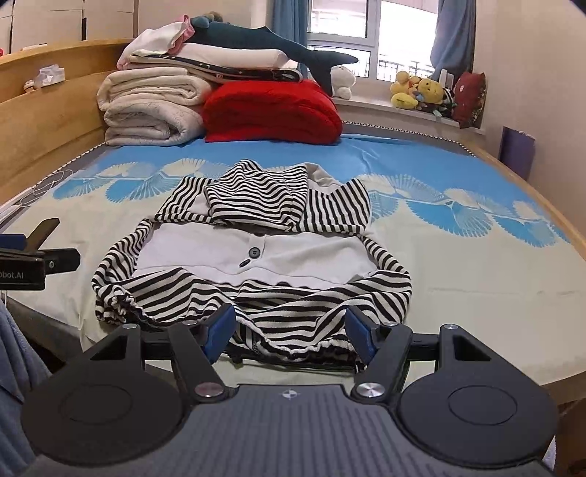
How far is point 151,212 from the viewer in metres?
0.61

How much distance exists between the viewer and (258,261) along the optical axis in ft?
1.51

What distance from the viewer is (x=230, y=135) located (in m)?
1.10

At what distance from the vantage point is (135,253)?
17.81 inches

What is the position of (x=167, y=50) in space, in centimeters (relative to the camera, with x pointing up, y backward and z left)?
(91.9, -94.5, 58.7)

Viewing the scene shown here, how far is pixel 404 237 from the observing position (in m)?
0.55

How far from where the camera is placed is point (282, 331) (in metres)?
0.34

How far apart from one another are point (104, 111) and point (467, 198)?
5.621 feet

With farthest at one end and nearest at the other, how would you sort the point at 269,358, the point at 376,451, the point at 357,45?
the point at 357,45, the point at 269,358, the point at 376,451

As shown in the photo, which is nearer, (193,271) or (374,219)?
(193,271)

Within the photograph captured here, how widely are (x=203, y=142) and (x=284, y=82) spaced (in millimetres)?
447

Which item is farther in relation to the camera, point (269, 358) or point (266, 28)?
point (266, 28)

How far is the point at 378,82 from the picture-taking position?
76.84 inches

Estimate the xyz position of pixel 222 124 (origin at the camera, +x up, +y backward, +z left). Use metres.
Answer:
(0.523, -1.080, 0.302)

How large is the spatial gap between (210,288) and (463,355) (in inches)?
13.35

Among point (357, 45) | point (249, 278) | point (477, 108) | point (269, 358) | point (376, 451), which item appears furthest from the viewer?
point (357, 45)

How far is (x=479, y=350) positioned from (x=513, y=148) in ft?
5.61

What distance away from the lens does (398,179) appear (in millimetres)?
824

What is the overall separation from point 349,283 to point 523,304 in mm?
384

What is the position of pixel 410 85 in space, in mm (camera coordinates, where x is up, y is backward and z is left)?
(1042, -1441, -774)

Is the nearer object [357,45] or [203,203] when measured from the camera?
[203,203]

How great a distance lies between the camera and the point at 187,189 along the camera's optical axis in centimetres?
65.0

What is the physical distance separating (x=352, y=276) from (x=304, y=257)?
0.288 ft
